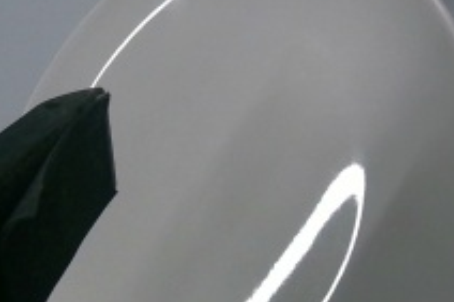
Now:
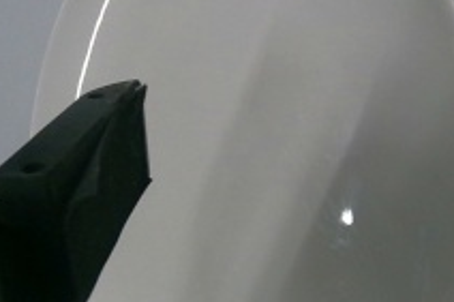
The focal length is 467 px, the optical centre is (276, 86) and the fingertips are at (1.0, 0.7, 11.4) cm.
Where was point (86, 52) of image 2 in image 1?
[96, 75]
